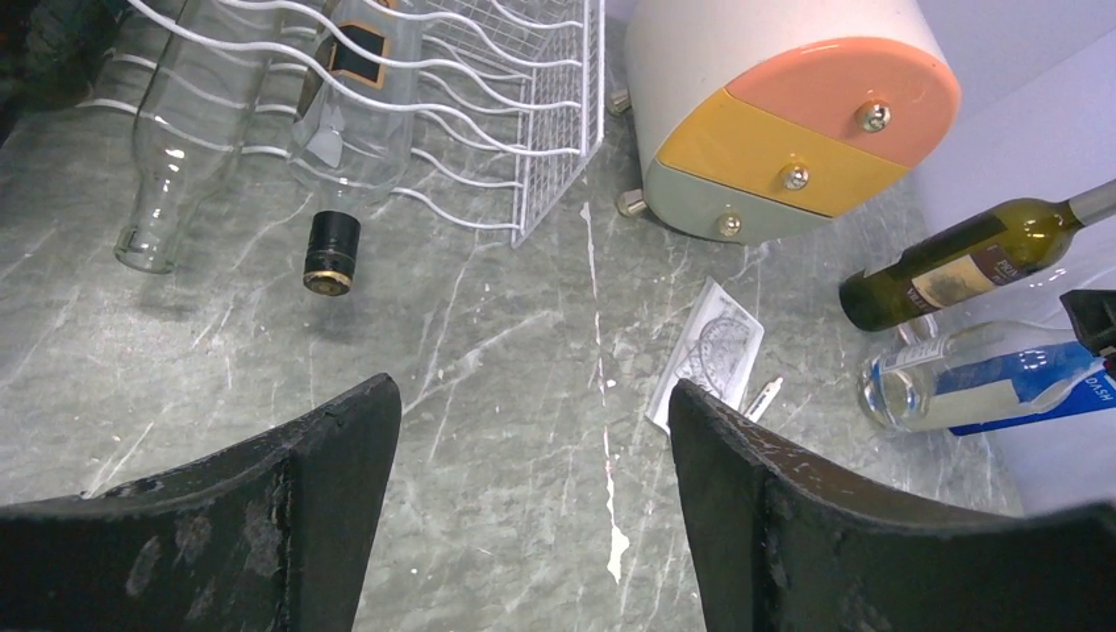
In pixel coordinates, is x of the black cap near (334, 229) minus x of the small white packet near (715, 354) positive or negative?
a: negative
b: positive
a
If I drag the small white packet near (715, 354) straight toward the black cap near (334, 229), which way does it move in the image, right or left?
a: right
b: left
b
